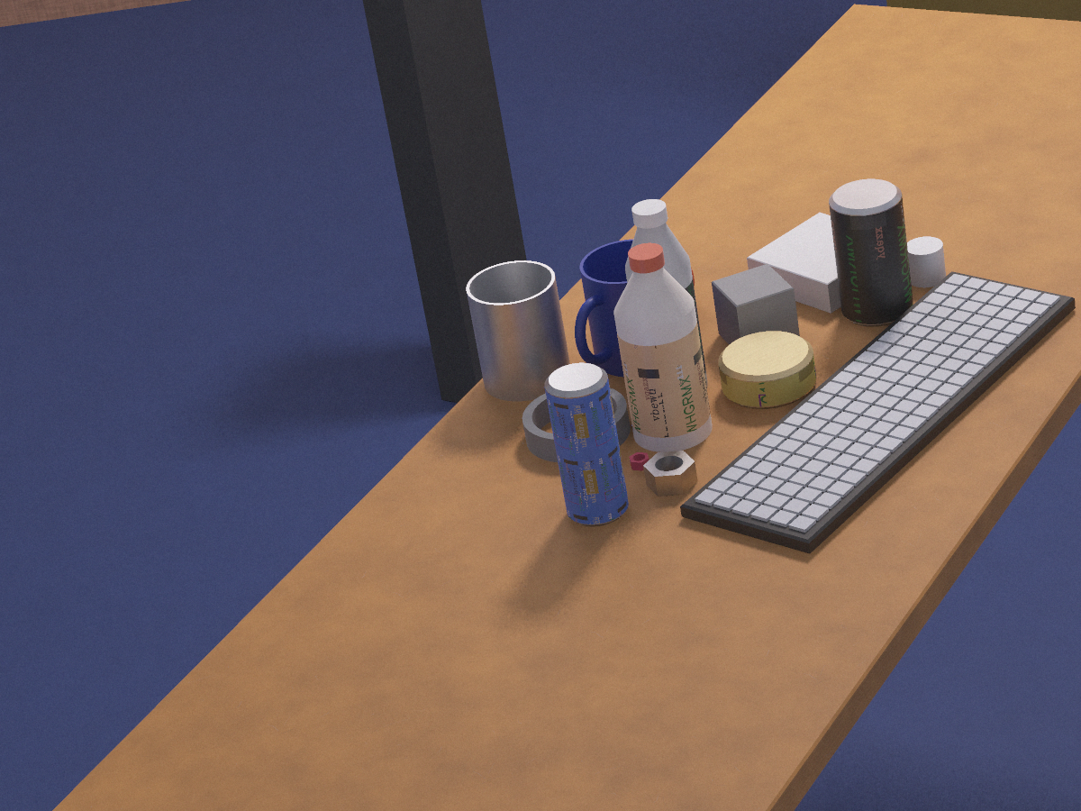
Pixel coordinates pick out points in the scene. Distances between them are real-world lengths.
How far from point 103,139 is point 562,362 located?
2850 mm

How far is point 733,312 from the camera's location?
2.724 m

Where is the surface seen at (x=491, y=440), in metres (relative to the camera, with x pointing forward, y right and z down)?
(2.688, -0.044, 0.031)

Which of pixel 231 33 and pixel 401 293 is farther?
pixel 231 33

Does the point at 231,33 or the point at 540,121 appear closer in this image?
the point at 540,121

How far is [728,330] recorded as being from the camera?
9.041 feet

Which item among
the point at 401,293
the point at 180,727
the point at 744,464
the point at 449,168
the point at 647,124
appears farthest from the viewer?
the point at 647,124

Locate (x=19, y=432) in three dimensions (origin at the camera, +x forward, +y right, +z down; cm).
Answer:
(455.6, -78.8, 4.0)

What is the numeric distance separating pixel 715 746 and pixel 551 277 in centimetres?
61.3

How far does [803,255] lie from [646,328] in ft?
1.041

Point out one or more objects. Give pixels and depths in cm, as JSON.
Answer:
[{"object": "bottle", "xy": [661, 356], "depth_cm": 257.5}]

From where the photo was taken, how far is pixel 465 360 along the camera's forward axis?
4.371m

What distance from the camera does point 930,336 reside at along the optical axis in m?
2.692

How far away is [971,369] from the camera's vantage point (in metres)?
2.633

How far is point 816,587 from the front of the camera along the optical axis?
241.3 centimetres

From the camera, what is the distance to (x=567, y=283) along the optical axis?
4695 millimetres

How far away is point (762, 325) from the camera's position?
2.731m

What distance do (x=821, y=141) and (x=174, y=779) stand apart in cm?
111.3
